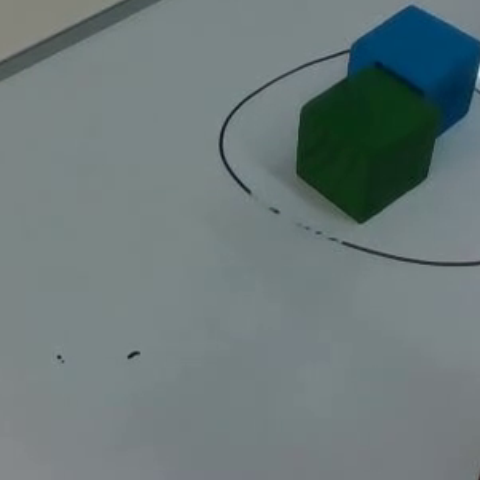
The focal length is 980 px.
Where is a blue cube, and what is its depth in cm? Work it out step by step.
Position in the image: (417, 48)
Endpoints: (371, 31), (472, 95)
Size in the image = sqrt((472 - 371)^2 + (95 - 31)^2) = 120 px
Real size ≈ 6.5 cm
Distance from the camera = focal length * real size / size in the image = 980 * 6.5 / 120 = 53.1 cm
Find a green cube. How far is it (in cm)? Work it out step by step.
Position in the image: (367, 133)
Endpoints: (324, 195), (408, 86)
Size in the image = sqrt((408 - 324)^2 + (195 - 86)^2) = 138 px
Real size ≈ 6.7 cm
Distance from the camera = focal length * real size / size in the image = 980 * 6.7 / 138 = 47.6 cm
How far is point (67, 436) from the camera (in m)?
0.44
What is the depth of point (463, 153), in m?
0.53
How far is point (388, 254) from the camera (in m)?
0.49
